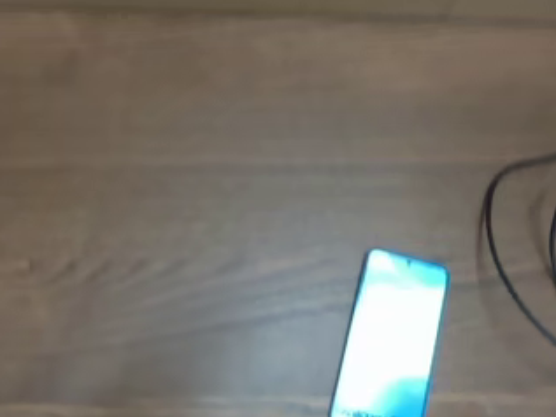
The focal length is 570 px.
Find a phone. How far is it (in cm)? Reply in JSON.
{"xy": [381, 396], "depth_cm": 47.2}
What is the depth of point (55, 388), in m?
0.462
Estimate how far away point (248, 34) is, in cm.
56.6
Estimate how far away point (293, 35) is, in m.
0.569
